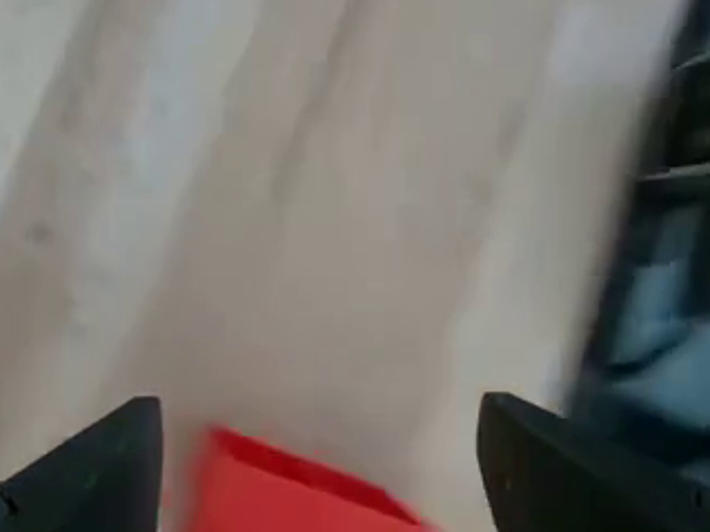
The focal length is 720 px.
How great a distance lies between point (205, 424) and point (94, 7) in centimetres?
11.9

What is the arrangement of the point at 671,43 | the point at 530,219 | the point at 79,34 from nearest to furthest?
the point at 79,34 < the point at 530,219 < the point at 671,43

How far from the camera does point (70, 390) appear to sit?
0.602ft

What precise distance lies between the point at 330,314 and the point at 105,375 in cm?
6.7

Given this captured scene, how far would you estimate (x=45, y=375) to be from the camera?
181 millimetres

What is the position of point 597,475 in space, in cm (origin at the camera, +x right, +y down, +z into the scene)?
(2.5, 2.2, 8.0)

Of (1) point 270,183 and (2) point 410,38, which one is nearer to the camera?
(1) point 270,183

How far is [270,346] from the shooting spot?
206 mm

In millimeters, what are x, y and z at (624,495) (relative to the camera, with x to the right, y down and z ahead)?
(26, 23, 75)

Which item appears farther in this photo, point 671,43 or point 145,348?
point 671,43

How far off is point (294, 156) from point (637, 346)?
0.134 metres

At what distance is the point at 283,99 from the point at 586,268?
0.115 meters

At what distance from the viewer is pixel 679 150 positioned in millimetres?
243

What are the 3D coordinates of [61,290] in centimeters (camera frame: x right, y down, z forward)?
(-7.9, 0.6, 18.4)

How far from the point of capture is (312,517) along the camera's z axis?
171mm

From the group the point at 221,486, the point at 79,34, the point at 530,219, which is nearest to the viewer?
the point at 221,486

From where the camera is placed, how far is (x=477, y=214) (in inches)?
9.27

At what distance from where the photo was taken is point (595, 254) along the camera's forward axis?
0.827 feet

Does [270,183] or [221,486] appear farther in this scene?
[270,183]

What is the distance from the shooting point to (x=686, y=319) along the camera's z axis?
0.239 m

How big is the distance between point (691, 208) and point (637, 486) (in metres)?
0.183

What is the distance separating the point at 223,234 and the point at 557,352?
0.116 metres

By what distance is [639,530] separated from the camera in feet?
0.236
